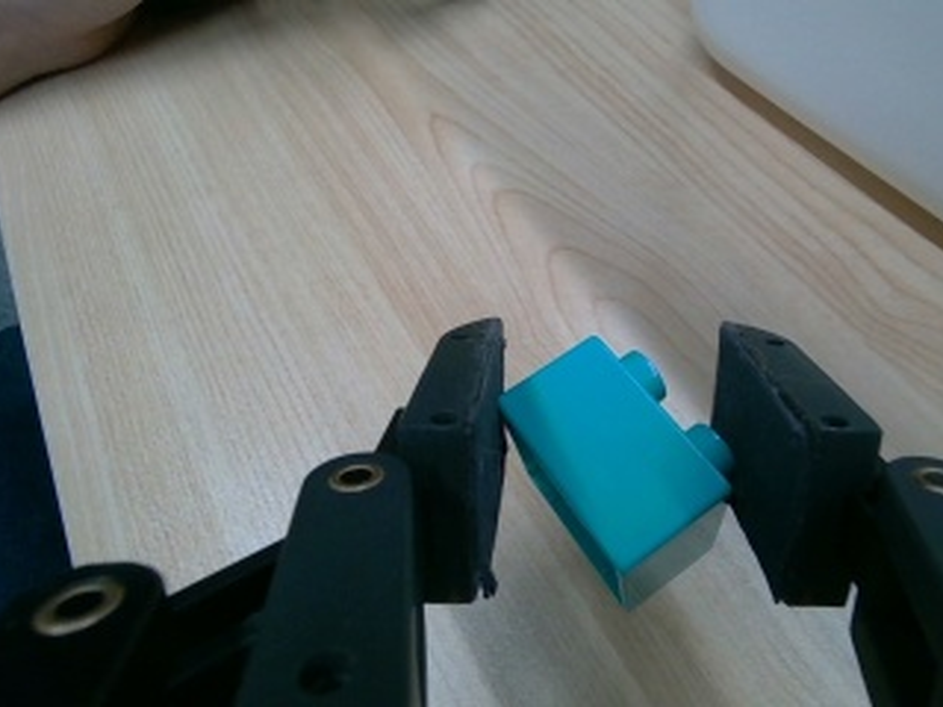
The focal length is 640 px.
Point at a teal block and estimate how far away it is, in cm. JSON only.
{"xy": [626, 475], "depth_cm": 9.1}
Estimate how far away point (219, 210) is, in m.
0.203
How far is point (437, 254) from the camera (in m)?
0.184
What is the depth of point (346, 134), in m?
0.217
